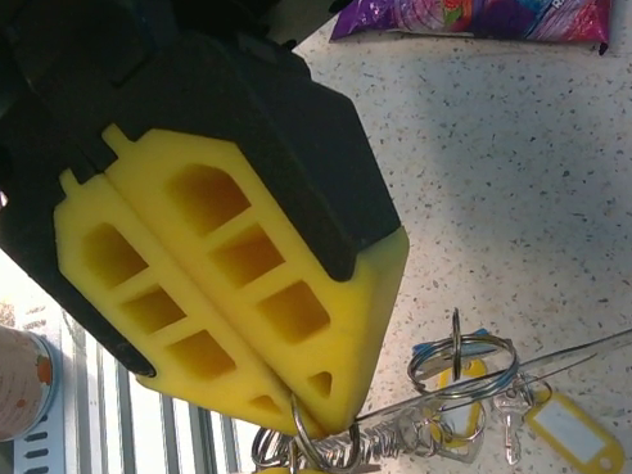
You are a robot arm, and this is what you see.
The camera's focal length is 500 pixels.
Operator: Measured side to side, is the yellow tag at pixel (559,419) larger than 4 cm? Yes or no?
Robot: No.
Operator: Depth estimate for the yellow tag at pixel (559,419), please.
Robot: Depth: 24.3 cm.
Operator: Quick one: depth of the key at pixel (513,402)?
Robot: Looks like 25.1 cm.
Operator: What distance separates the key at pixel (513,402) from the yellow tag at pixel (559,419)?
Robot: Close to 2.2 cm.
